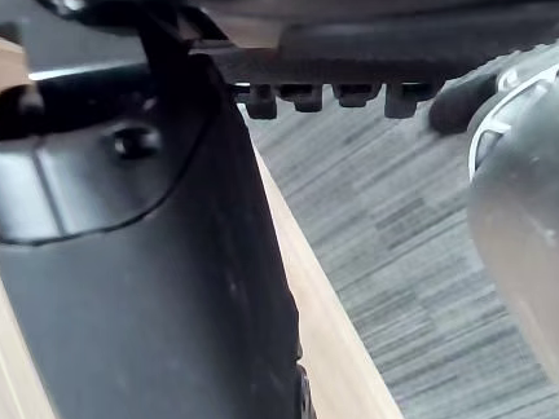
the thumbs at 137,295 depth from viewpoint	5.1 cm
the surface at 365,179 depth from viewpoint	65.2 cm
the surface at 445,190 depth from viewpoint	59.6 cm
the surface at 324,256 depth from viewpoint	70.2 cm
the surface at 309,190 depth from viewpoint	70.0 cm
